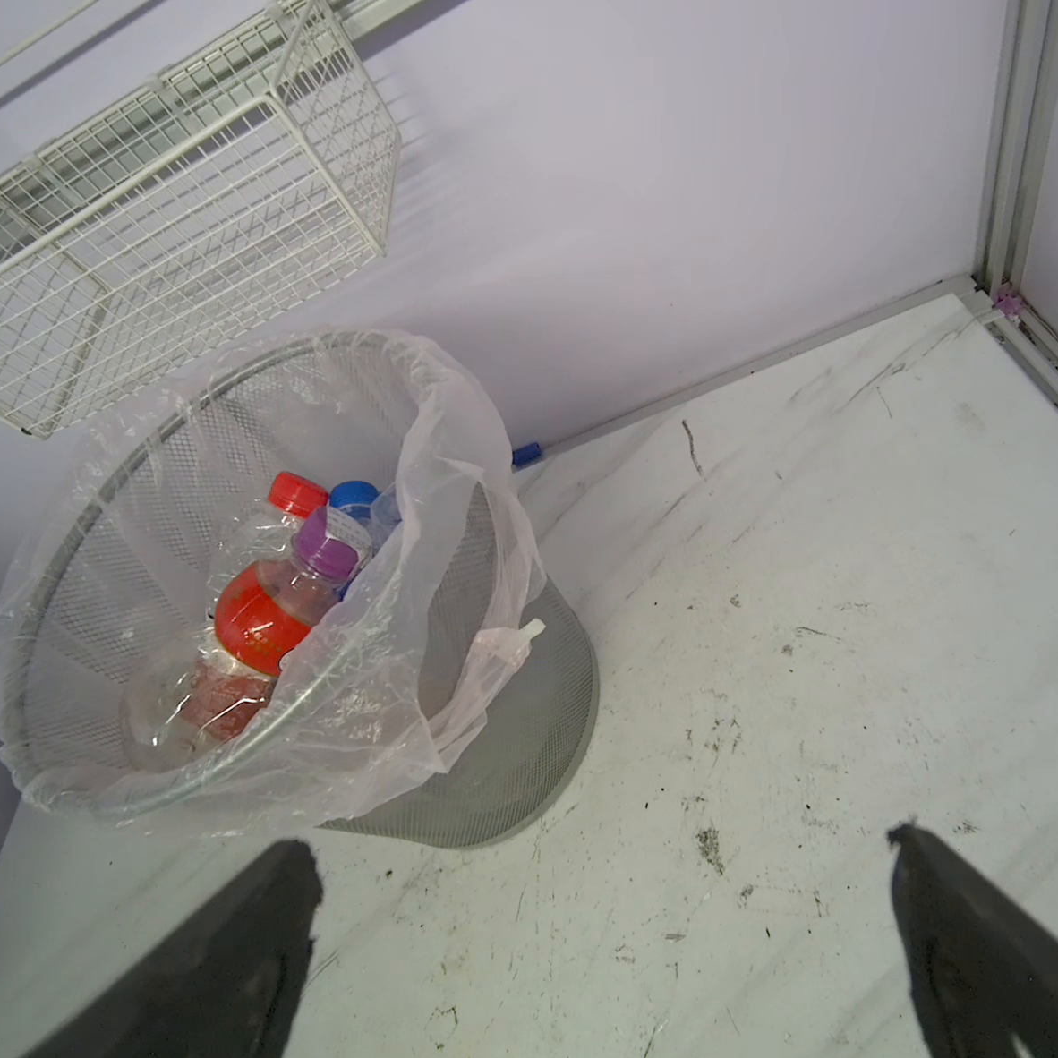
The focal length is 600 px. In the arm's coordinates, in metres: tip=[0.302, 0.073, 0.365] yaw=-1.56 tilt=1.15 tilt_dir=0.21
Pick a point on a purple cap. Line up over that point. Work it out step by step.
Purple cap: at (328, 553)
Going straight down, the gripper lands at: (824, 963)
Gap right in the picture ≈ -0.164 m
Gap up in the picture ≈ 0.143 m
Picture right, in the arm's axes = (cos(yaw), sin(yaw)) = (cos(-1.56), sin(-1.56)) = (0.011, -1.000)
Picture up, in the arm's axes = (-sin(yaw), cos(yaw)) = (1.000, 0.011)
Move = gap right · picture right + gap up · picture up = -0.164 · (0.011, -1.000) + 0.143 · (1.000, 0.011) = (0.141, 0.166) m
Target = tip + move = (0.302, 0.073) + (0.141, 0.166) = (0.443, 0.239) m
Length of the move = √(0.141² + 0.166²) = 0.218 m
Already lined up (within 0.02 m)? 0.218 ≥ 0.02, so no
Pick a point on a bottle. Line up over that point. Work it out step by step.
Bottle: at (190, 703)
Going straight down, the gripper lands at: (824, 963)
Gap right in the picture ≈ -0.324 m
Gap up in the picture ≈ 0.122 m
Picture right, in the arm's axes = (cos(yaw), sin(yaw)) = (cos(-1.56), sin(-1.56)) = (0.011, -1.000)
Picture up, in the arm's axes = (-sin(yaw), cos(yaw)) = (1.000, 0.011)
Move = gap right · picture right + gap up · picture up = -0.324 · (0.011, -1.000) + 0.122 · (1.000, 0.011) = (0.118, 0.325) m
Target = tip + move = (0.302, 0.073) + (0.118, 0.325) = (0.420, 0.398) m
Length of the move = √(0.118² + 0.325²) = 0.346 m
Already lined up (within 0.02 m)? 0.346 ≥ 0.02, so no
